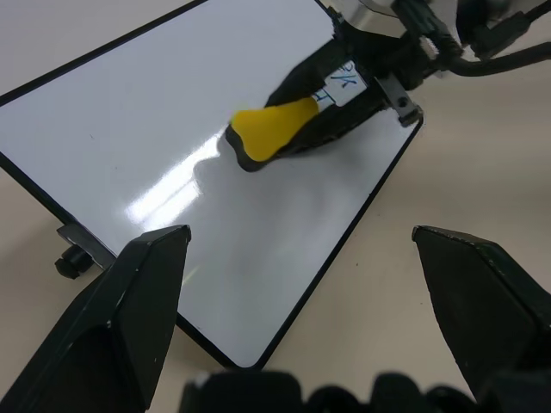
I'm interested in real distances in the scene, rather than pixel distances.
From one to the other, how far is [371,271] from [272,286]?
0.219ft

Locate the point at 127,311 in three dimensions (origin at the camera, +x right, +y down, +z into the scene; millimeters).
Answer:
(-27, 19, 63)

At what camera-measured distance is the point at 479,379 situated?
2.83 inches

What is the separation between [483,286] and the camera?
71 mm

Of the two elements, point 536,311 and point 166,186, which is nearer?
point 536,311

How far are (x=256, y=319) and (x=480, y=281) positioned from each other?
14.4 cm

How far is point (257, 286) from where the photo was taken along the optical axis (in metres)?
0.203

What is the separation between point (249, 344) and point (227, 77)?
0.587 ft

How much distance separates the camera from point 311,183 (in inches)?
9.62

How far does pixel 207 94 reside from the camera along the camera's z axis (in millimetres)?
230

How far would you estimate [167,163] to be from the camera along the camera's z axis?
202 mm

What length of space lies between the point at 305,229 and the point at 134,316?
172mm

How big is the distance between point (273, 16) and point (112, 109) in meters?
0.162

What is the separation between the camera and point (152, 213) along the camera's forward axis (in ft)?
0.621

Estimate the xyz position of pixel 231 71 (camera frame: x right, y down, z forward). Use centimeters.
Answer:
(-3.2, -9.9, 24.4)

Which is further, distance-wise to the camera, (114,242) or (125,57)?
(125,57)

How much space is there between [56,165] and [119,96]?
56 millimetres

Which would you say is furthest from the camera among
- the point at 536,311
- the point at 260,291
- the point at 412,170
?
the point at 412,170

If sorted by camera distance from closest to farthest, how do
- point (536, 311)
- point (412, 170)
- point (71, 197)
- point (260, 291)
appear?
point (536, 311), point (71, 197), point (260, 291), point (412, 170)

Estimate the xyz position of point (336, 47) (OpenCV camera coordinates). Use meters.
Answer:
(0.038, -0.100, 0.209)

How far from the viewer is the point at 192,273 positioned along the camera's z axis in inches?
7.45

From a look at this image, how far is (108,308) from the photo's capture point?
0.060 m
